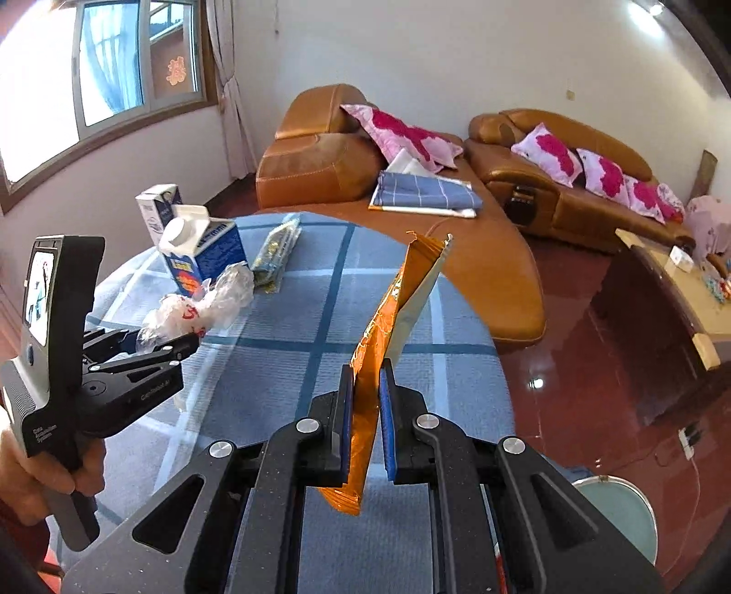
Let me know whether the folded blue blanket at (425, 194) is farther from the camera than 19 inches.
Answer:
Yes.
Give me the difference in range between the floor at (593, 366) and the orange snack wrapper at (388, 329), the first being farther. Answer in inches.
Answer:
29.5
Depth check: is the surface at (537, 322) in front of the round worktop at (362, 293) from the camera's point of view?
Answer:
No.
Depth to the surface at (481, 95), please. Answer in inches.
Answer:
66.6
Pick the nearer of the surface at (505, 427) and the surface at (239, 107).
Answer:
surface at (505, 427)
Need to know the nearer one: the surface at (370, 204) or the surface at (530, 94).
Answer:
surface at (370, 204)
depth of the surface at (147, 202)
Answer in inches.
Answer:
9.5
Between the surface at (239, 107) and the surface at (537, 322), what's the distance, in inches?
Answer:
97.9
